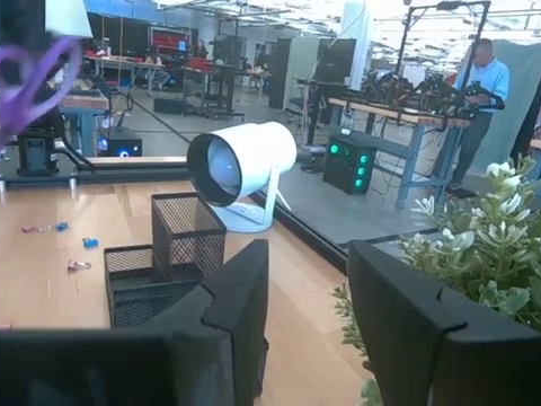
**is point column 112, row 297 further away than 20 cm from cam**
Yes.

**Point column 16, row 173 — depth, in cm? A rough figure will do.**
64 cm.

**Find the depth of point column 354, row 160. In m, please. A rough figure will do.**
3.63 m.

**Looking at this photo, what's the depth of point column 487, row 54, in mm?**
3241 mm.

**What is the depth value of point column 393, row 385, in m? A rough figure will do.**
0.08 m.

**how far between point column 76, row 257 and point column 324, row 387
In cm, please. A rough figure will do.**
33 cm.

